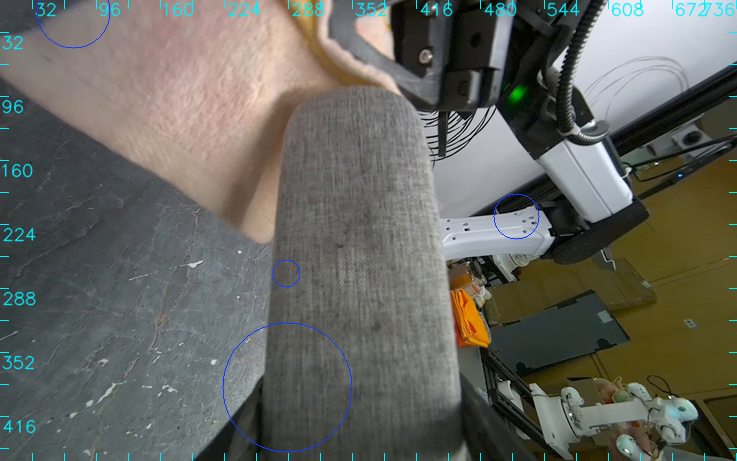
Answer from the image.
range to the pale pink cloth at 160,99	0.10 m
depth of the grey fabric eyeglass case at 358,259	0.08 m
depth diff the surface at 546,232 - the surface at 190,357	0.15 m
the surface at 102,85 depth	0.09 m
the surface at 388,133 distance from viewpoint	0.10 m
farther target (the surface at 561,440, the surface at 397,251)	the surface at 561,440
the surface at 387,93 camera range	0.11 m
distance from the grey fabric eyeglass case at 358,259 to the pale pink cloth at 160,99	0.09 m
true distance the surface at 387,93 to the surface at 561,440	1.03 m
